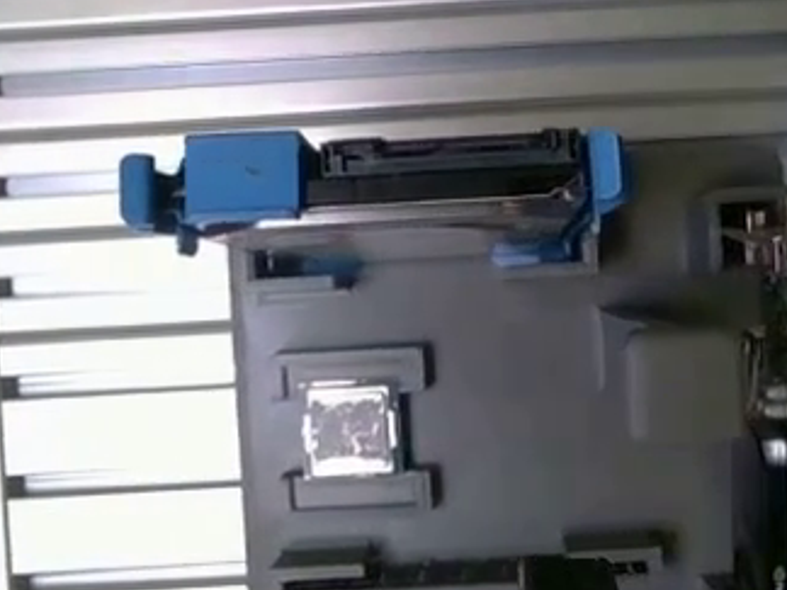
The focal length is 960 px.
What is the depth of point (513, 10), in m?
0.379
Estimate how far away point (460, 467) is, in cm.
37.3
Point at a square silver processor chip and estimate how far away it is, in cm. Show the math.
Pixel: (348, 416)
Endpoints: (304, 430), (399, 430)
Size in the image = 399 − 304 = 95 px
Physical size ≈ 3.6 cm
Depth = focal length × physical size / size in the image = 960 × 3.6 / 95 = 36.4 cm
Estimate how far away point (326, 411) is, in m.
0.361
